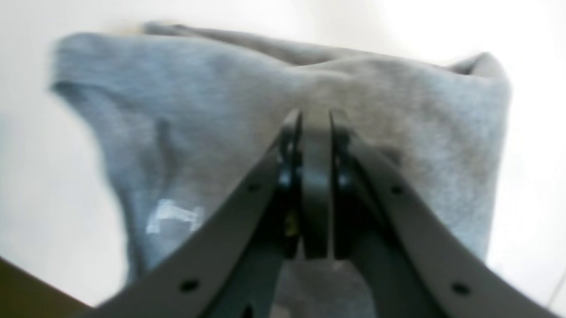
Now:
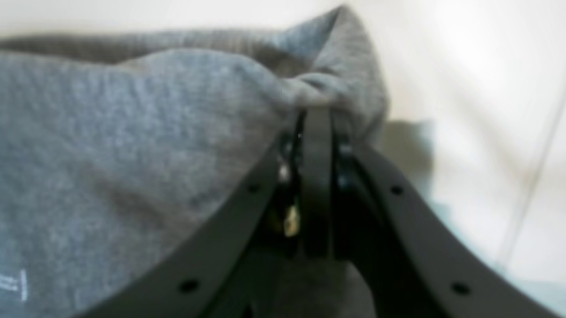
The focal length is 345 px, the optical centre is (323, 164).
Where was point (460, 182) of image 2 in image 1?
[548, 187]
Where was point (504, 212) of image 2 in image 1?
out of view
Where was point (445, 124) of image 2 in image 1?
[547, 144]
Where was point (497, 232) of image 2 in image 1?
out of view
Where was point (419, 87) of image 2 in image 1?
[534, 115]
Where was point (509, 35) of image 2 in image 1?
out of view
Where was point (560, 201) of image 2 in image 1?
out of view
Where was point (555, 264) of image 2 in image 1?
out of view
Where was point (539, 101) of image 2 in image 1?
out of view
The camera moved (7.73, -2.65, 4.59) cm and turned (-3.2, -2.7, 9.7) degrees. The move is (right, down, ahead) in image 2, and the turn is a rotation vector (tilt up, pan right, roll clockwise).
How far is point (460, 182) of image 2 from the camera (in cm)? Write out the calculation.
Same point in image 1: (548, 187)
Lens distortion: small
Without the rotation = (548, 187) rotated by (3.2, 2.7, -9.7) degrees = (571, 127)
Shift in x = 571 - 460 = 111 px
Pixels from centre = 571 - 323 = 248 px
Depth = (focal length * move right - pixels from centre * move ahead) / shift = (345 * 7.73 - 248 * 4.59) / 111 = (2666.85 - 1138.32) / 111 = 1528.53 / 111 = 13.8 cm
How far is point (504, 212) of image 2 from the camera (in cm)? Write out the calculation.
Same point in image 1: out of view, so can't triangulate
Depth: about 13.6 cm
